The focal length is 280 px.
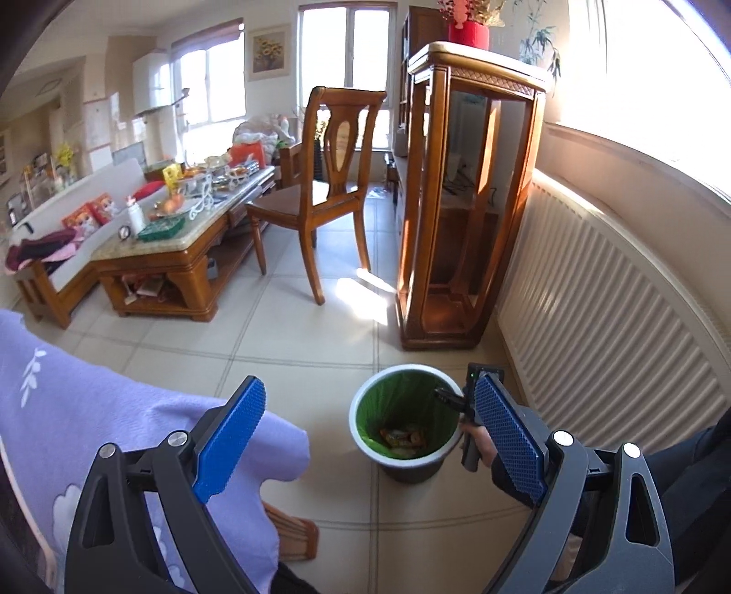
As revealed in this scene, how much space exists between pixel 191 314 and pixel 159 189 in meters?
2.063

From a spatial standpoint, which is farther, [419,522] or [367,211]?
[367,211]

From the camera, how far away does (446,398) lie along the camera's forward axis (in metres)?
0.504

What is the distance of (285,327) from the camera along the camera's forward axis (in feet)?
3.920

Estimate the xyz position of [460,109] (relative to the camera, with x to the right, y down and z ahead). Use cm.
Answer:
(66.7, -141.7, 158.4)

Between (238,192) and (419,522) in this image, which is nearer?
(419,522)

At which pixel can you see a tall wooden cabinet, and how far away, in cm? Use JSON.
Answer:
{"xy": [462, 191], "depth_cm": 135.4}

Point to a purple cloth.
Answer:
[114,411]

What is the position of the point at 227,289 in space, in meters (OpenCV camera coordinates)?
(-0.755, -0.094, 1.397)

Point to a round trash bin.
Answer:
[402,398]

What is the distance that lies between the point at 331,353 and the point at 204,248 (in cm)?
77.2

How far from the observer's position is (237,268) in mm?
1555

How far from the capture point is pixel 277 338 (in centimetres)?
114.2

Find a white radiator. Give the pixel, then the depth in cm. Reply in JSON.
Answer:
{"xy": [608, 319], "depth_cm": 46.7}

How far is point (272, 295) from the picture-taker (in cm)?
136.8

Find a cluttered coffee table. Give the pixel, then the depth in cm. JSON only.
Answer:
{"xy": [183, 237], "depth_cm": 98.8}

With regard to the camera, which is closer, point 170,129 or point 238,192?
point 238,192

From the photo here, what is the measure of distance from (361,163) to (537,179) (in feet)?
2.618

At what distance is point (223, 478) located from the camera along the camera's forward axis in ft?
0.218

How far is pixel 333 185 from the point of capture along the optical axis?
113.9cm

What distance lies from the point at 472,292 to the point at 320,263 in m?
0.851

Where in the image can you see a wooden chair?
(320,182)

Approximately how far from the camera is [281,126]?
2.480m
